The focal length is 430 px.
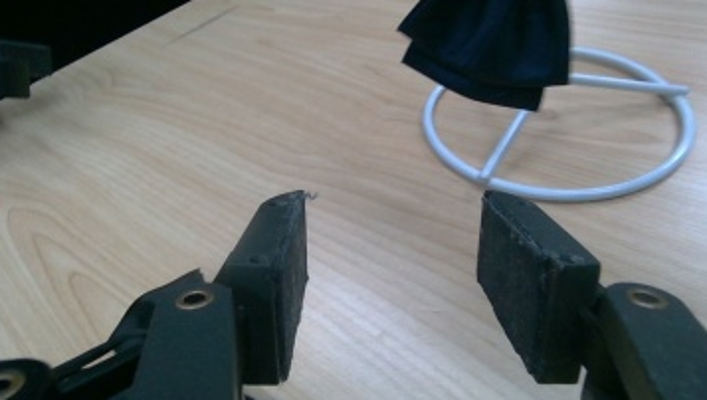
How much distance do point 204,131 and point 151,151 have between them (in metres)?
0.04

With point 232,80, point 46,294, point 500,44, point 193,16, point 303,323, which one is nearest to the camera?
point 500,44

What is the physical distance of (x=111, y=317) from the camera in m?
0.20

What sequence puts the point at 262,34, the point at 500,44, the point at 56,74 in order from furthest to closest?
the point at 56,74, the point at 262,34, the point at 500,44

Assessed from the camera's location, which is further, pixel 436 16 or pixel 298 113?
pixel 298 113

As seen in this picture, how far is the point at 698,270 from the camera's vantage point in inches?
6.36

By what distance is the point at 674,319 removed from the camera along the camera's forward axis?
62 mm

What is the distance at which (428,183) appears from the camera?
218 millimetres

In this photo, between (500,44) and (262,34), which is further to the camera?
(262,34)

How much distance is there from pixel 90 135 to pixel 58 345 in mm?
178

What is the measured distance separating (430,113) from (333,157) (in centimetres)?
6.2

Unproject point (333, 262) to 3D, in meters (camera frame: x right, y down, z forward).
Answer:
(-0.009, 0.028, 0.195)

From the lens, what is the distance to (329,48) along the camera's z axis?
1.120 ft

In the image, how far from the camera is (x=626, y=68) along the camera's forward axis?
0.25m

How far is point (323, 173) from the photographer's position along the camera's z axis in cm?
23.8

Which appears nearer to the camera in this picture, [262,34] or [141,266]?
[141,266]

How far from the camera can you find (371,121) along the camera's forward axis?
0.865 feet

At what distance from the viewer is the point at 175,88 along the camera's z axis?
1.120ft

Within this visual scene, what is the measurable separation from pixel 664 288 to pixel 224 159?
0.753 feet

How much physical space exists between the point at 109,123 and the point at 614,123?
33.4 cm

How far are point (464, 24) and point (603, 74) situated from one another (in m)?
0.17

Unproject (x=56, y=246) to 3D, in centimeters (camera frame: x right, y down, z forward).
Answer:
(-16.3, 2.6, 23.7)

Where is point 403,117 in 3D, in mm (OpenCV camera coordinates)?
(30, -49, 260)
